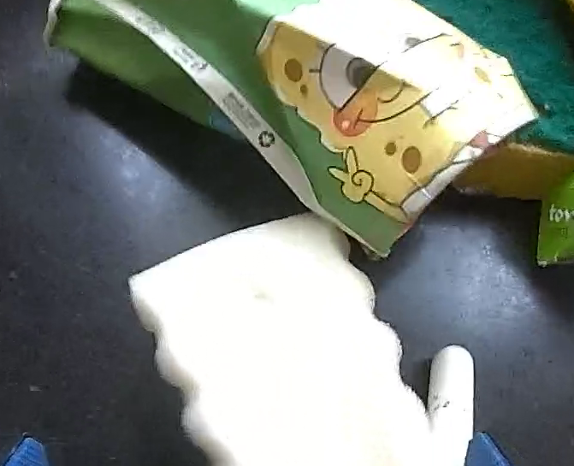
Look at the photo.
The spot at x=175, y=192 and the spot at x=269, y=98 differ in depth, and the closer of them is the spot at x=269, y=98.
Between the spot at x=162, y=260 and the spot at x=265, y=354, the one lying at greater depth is the spot at x=162, y=260.
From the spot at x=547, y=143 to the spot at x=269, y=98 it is three inches.
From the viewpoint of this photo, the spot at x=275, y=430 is four inches away.
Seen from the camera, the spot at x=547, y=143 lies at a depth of five inches.
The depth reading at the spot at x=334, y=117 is four inches.
